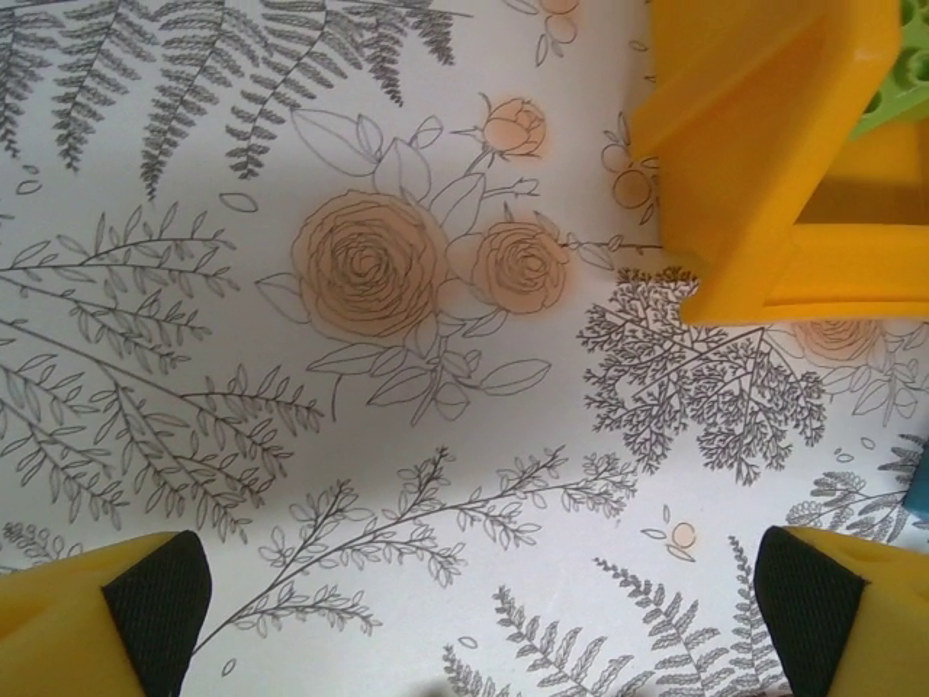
If this photo were flipped vertically, would the green brick @ (902, 98) appear on the right or left side of the gripper?
a. right
b. left
Answer:
a. right
To centre the orange bin @ (727, 134) in a zoomed-in view, which direction should the view window pan, right or left?
a. right
b. left
Answer:
a. right
Quick one, camera's view: which side of the green brick @ (902, 98) is farther from the gripper, left or right?
a. left
b. right
Answer:
b. right
